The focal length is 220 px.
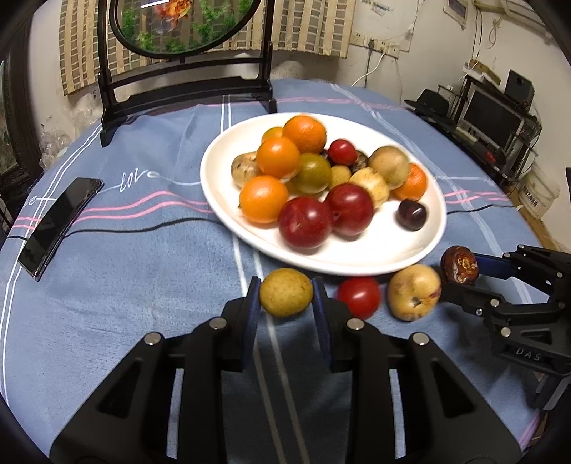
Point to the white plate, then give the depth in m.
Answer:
(434, 228), 0.165 m

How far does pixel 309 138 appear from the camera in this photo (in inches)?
7.54

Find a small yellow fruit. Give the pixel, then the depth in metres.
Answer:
(286, 292), 0.104 metres

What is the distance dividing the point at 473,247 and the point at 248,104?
0.465 metres

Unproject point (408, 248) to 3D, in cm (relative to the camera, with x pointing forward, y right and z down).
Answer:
(16.5, 10.4, 1.9)

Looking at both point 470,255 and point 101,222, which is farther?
point 101,222

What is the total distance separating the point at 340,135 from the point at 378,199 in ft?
0.481

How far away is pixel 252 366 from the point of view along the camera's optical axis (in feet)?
0.364

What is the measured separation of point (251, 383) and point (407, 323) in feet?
0.386

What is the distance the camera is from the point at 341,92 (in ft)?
1.603

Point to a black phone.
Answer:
[59,223]

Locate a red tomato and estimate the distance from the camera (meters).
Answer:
(359, 296), 0.124 meters

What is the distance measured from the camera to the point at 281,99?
1.384 ft

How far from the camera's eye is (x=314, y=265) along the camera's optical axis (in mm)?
127

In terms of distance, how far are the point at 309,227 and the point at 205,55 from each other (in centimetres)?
104.6

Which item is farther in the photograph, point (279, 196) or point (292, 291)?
point (279, 196)

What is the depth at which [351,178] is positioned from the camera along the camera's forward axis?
0.627ft

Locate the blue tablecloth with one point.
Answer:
[143, 278]

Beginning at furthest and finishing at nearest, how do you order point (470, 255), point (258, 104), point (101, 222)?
point (258, 104) → point (101, 222) → point (470, 255)

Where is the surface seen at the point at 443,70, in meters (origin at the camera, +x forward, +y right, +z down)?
(0.904, 1.076, -1.061)

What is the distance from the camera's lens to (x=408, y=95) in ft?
3.451

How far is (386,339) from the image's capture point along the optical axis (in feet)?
0.217
